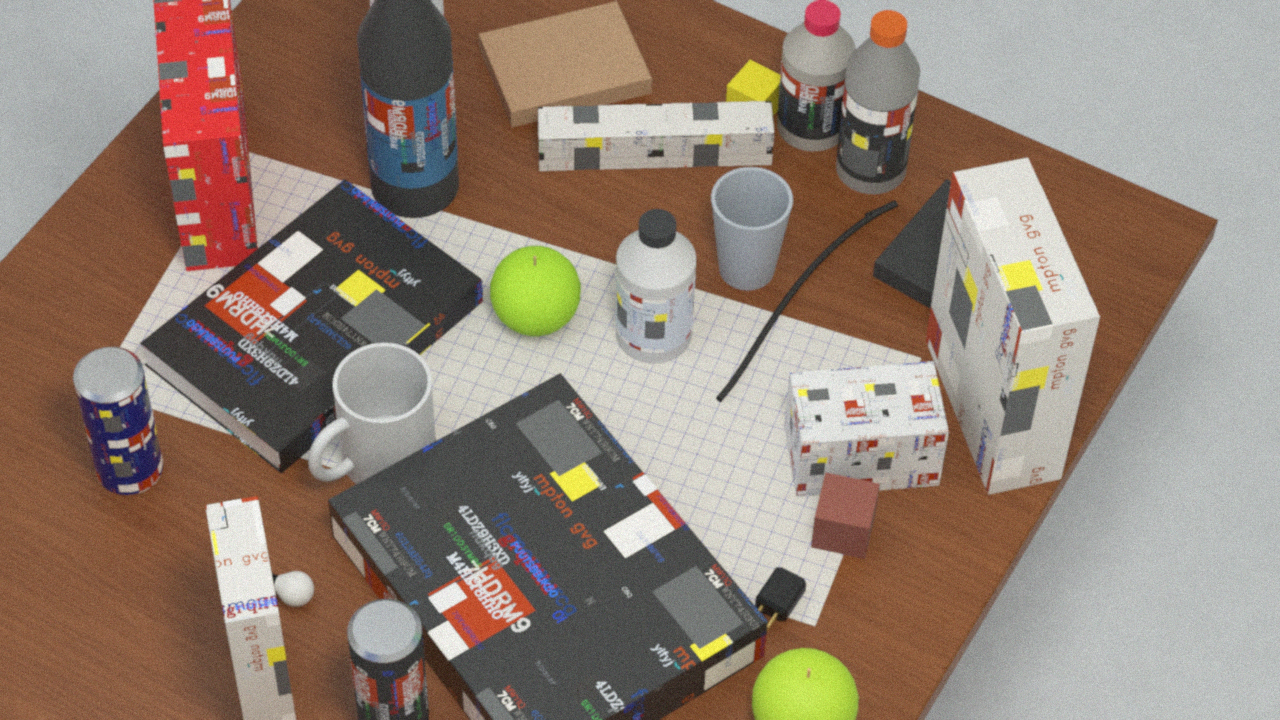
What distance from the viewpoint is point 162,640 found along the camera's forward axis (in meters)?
2.193

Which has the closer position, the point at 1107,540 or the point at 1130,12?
the point at 1107,540

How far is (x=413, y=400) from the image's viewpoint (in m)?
2.288

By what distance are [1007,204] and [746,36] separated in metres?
0.465

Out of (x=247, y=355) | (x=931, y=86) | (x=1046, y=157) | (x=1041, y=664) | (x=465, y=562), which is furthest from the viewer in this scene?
(x=931, y=86)

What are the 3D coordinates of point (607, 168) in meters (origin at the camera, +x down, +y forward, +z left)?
(-0.165, 2.478, 0.028)

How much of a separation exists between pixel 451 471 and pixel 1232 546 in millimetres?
1097

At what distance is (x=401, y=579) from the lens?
2167 millimetres

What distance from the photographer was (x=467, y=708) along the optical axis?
7.039ft

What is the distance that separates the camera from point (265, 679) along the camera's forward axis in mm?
2069

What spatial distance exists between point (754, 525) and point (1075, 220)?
0.422 m

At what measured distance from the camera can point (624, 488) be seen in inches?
87.36

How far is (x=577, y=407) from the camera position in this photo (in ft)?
7.427

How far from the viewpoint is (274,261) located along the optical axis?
2374 mm

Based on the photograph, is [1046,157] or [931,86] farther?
[931,86]

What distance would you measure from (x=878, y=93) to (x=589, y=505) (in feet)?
1.430

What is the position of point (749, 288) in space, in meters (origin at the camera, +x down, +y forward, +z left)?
(-0.060, 2.401, -0.092)
